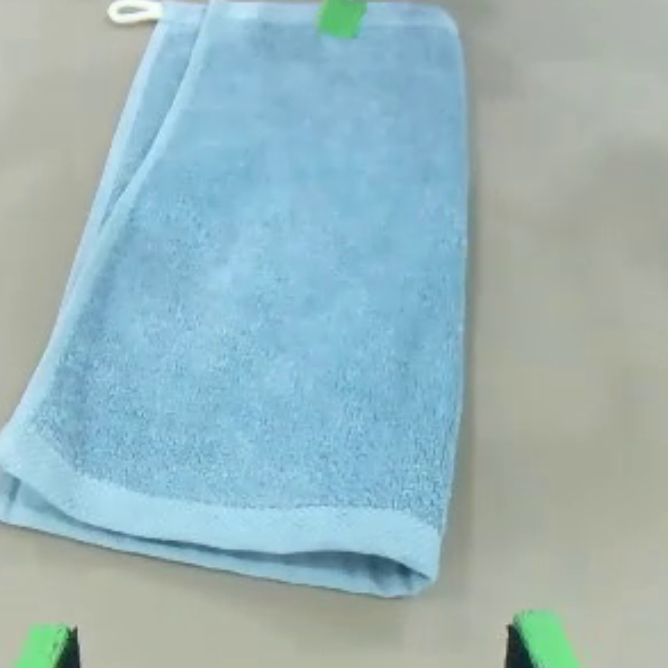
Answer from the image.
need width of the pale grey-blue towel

174 millimetres

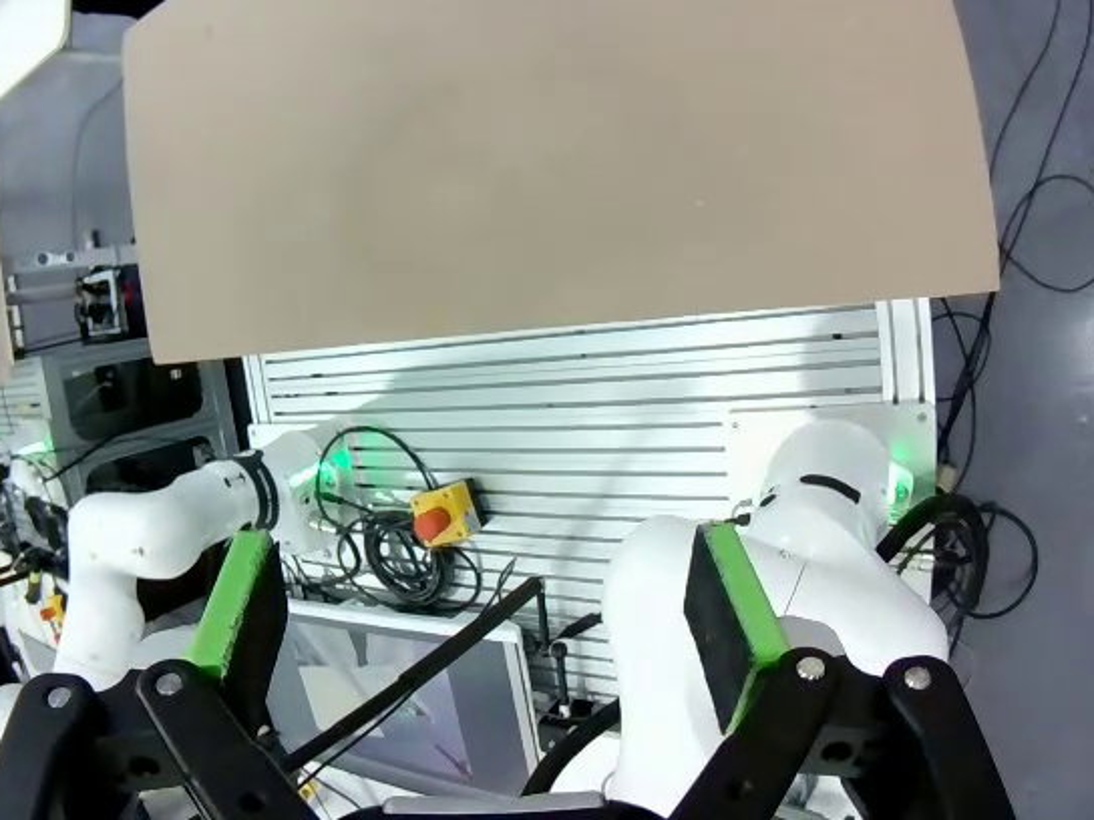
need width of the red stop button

88 millimetres

